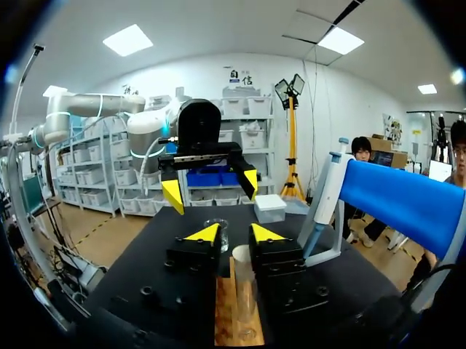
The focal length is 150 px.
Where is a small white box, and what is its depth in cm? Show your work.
Position in the image: (253, 139)
Edges: (241, 140), (265, 138)
Span in the image = √((265 - 241)² + (140 - 138)²) = 24 px
Physical span ≈ 28.4 cm
Depth = focal length · physical span / span in the image = 150 · 28.4 / 24 = 177.5 cm
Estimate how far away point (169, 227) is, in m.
0.511
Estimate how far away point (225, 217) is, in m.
0.600
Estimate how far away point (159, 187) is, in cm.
188.8
